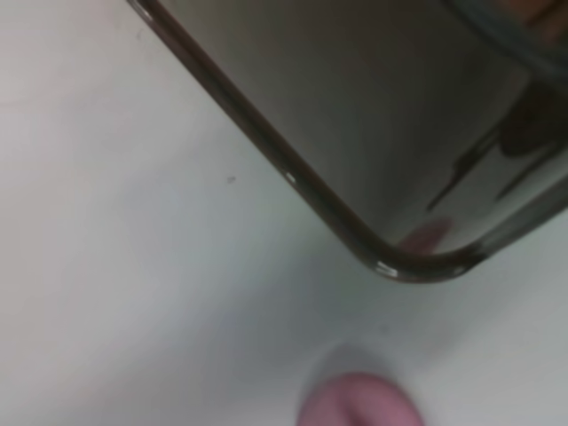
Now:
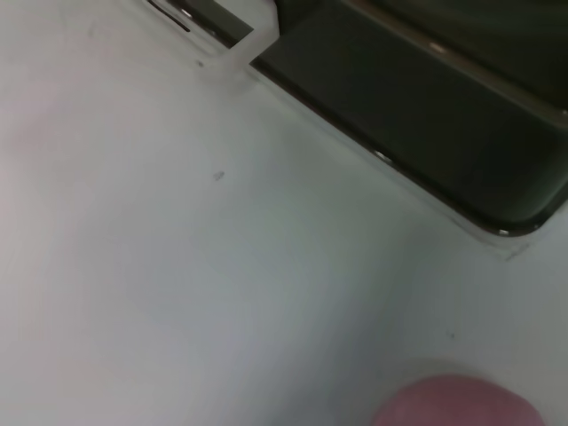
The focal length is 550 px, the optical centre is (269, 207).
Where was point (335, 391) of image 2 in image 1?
[289, 358]
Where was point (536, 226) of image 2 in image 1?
[450, 263]
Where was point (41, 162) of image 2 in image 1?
[84, 150]
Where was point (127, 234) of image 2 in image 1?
[147, 218]
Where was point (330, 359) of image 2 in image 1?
[288, 335]
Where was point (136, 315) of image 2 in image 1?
[147, 281]
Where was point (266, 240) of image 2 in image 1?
[254, 239]
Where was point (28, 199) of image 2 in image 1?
[72, 178]
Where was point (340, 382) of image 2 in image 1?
[293, 352]
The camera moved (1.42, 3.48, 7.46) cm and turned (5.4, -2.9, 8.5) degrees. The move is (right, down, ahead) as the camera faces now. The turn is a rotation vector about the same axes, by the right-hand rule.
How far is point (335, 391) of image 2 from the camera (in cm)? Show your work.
Same point in image 1: (289, 358)
Lens distortion: small
With the camera's turn undone = (289, 358) rotated by (-5.4, 2.9, -8.5) degrees = (345, 409)
Shift in y = 409 - 391 = 18 px
Pixels from centre = 409 - 207 = 202 px
Depth = (focal length * move down - pixels from centre * move ahead) / shift = (550 * 3.48 - 202 * 7.46) / 18 = (1914 - 1506.92) / 18 = 407.08 / 18 = 22.6 cm
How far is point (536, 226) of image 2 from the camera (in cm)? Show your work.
Same point in image 1: (450, 263)
Lens distortion: small
With the camera's turn undone = (450, 263) rotated by (-5.4, 2.9, -8.5) degrees = (494, 287)
Shift in y = 287 - 226 = 61 px
Pixels from centre = 287 - 207 = 80 px
Depth = (focal length * move down - pixels from centre * move ahead) / shift = (550 * 3.48 - 80 * 7.46) / 61 = (1914 - 596.8) / 61 = 1317.2 / 61 = 21.6 cm
